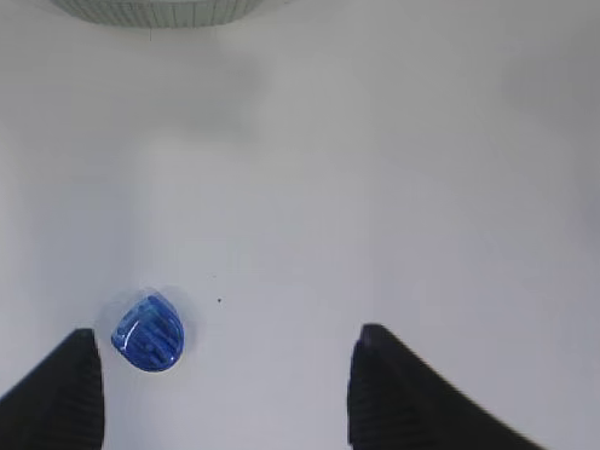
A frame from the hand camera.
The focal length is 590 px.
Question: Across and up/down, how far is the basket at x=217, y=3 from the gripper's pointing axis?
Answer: 0.001 meters to the right and 0.048 meters up

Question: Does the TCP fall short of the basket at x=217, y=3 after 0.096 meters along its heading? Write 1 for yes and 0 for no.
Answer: 1

